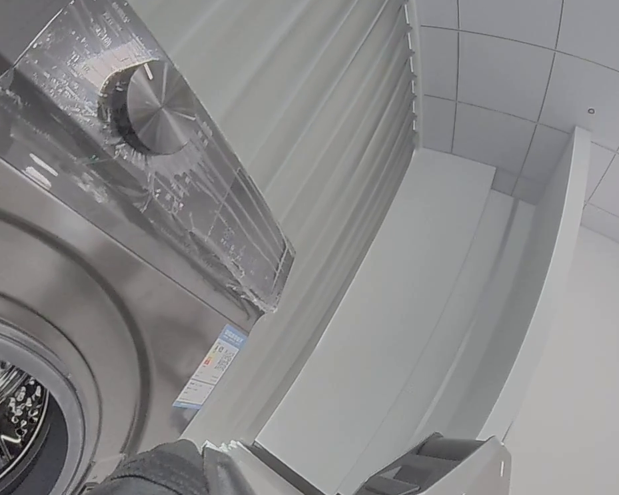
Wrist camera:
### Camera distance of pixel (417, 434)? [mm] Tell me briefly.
Pixel (417, 434) is at a depth of 2276 millimetres.

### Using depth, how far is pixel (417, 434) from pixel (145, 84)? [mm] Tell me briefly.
As the crow flies, pixel (417, 434) to pixel (145, 84) is 2660 millimetres.

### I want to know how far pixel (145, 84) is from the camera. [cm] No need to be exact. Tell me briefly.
The camera is separated from pixel (145, 84) by 17 centimetres.

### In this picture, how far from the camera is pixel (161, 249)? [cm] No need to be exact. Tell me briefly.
From where the picture was taken, pixel (161, 249) is about 24 centimetres away.

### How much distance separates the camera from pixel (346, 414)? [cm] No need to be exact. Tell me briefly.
From the lens, pixel (346, 414) is about 237 centimetres away.

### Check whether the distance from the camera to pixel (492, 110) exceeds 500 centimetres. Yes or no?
No

